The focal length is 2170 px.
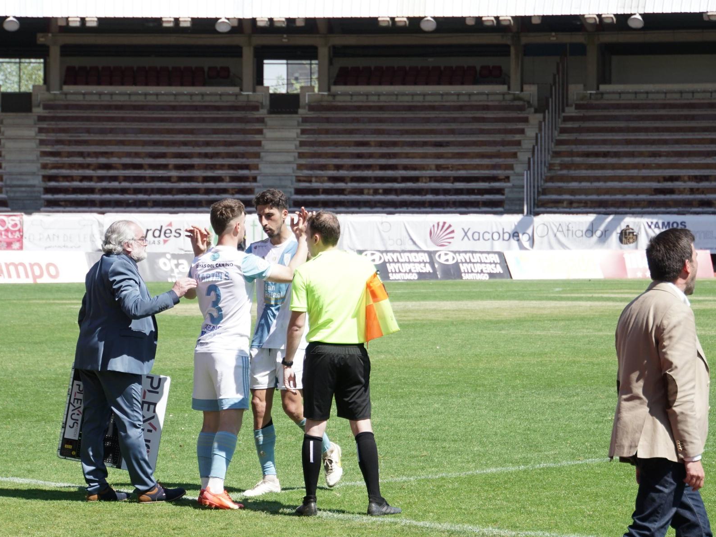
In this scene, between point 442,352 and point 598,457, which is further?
point 442,352

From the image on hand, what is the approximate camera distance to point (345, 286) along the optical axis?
12.8 meters

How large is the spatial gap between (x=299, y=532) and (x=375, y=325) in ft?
4.67

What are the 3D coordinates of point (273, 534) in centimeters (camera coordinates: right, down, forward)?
(-47, 147, 1204)

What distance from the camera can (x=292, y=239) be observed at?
1453 cm

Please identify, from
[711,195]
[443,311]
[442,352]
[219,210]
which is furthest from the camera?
[711,195]

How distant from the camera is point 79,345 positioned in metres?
13.4

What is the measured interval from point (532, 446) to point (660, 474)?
8233mm

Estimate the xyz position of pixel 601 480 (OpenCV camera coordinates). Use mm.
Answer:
(1637, 1420, 14572)

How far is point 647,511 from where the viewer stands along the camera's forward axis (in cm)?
889

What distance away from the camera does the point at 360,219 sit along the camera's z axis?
7045cm

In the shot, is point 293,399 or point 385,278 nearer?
point 293,399

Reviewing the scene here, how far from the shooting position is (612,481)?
14.5m

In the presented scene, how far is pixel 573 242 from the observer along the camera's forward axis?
2766 inches

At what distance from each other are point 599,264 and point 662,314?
5919cm

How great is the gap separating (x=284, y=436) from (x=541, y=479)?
4.34 metres

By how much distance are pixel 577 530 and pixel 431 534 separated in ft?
2.66

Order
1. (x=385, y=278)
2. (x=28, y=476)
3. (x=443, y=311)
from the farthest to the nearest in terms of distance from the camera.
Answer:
(x=385, y=278) > (x=443, y=311) > (x=28, y=476)

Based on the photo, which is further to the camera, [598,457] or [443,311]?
[443,311]

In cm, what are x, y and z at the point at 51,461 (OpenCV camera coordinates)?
(-232, 146, 1643)

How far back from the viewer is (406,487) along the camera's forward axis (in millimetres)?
14392

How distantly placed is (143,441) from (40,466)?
2698 mm

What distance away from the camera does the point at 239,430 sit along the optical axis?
537 inches
